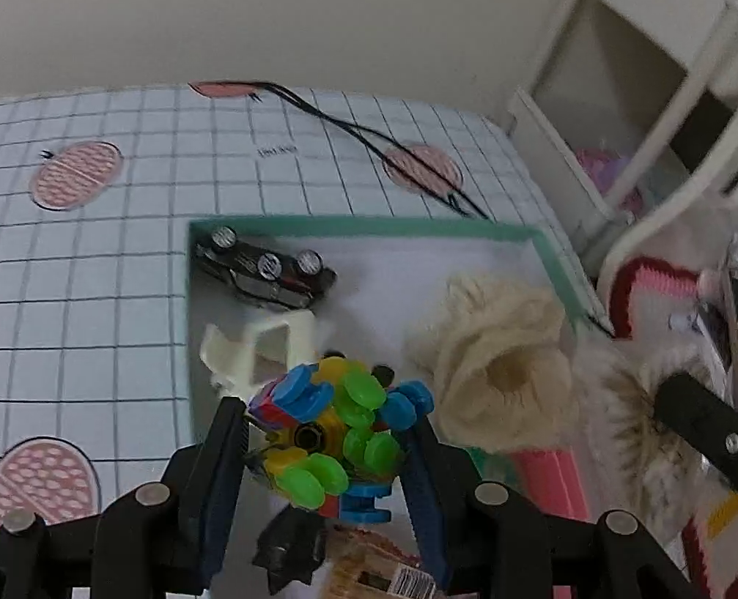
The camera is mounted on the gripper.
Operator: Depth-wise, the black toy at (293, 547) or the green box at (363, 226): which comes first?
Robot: That would be the black toy.
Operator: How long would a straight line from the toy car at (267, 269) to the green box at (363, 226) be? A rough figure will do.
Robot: My estimate is 68 mm.
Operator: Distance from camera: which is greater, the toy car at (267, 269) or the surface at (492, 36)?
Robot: It would be the surface at (492, 36).
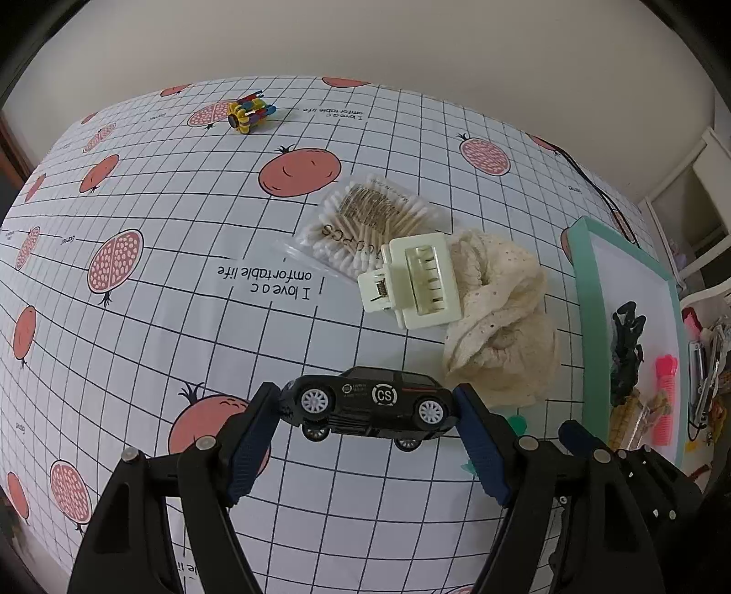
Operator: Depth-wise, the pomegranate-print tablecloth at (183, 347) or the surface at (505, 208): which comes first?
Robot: That would be the pomegranate-print tablecloth at (183, 347).
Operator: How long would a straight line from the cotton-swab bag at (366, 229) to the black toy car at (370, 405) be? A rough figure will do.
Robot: My estimate is 103 mm.
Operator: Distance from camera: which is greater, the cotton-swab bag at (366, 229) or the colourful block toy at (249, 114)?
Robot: It would be the colourful block toy.
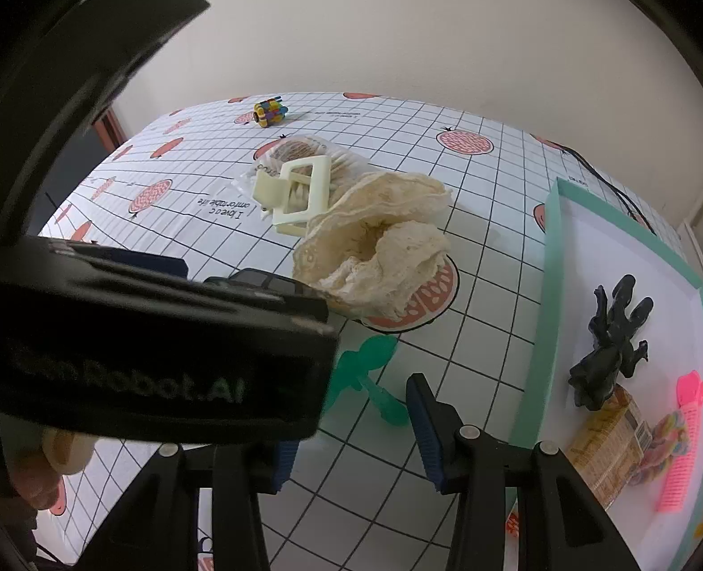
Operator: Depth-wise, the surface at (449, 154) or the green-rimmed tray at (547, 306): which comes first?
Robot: That would be the green-rimmed tray at (547, 306).
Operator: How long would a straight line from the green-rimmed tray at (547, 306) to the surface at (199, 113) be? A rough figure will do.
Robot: My estimate is 692 mm.
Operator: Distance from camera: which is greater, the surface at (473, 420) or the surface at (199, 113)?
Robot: It would be the surface at (199, 113).
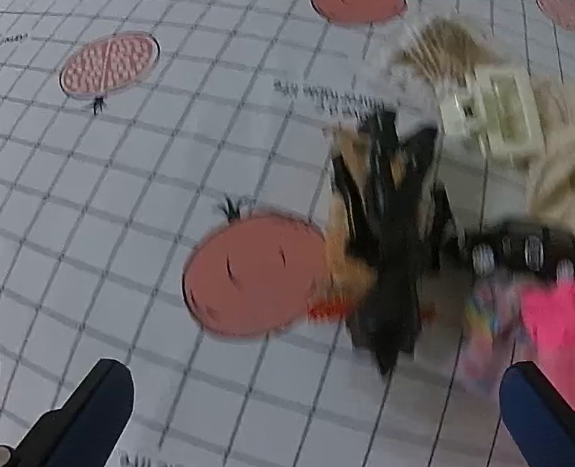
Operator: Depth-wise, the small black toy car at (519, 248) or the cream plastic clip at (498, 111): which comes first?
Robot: That would be the small black toy car.
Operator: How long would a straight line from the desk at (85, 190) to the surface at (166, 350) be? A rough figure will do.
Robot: My estimate is 102 mm.
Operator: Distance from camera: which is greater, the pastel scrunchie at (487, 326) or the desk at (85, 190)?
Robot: It would be the desk.
